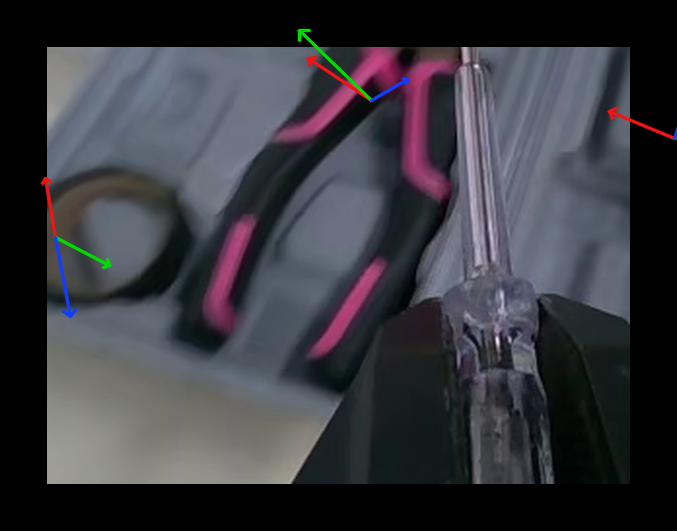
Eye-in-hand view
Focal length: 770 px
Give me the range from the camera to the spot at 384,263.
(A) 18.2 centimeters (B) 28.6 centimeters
(A)
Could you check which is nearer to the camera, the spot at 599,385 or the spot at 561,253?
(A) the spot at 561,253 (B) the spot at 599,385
(B)
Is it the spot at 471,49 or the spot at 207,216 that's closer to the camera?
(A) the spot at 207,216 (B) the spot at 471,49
(B)
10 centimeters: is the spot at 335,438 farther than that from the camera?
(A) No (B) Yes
(A)
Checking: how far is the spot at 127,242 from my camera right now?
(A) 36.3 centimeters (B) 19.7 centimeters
(B)
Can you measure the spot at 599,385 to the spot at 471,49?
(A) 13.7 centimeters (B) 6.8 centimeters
(B)
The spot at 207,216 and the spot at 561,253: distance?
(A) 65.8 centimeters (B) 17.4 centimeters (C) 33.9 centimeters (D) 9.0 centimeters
(D)
